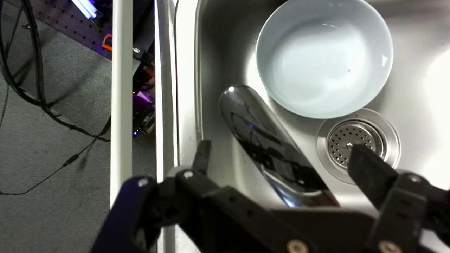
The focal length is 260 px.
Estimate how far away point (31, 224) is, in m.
1.417
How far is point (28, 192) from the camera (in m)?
1.438
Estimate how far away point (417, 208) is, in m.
0.085
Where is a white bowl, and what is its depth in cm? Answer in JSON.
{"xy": [325, 66], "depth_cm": 40.9}
